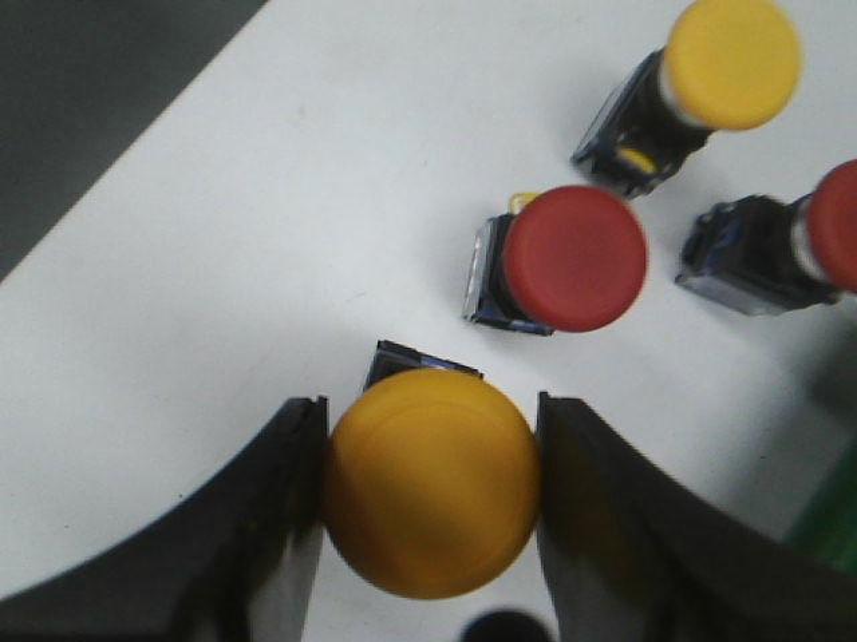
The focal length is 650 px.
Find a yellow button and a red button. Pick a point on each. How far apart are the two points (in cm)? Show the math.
Yellow button: pixel (433, 462), depth: about 11.0 cm
Red button: pixel (576, 244), depth: about 16.8 cm
Difference across the image: about 5.5 cm
Depth difference = 16.8 - 11.0 = 5.8 cm
Distance = sqrt(difference across the image^2 + depth difference^2) = sqrt(5.5^2 + 5.8^2) = 8.0 cm
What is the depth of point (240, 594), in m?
0.072
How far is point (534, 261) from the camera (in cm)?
16.7
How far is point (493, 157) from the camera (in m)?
0.247
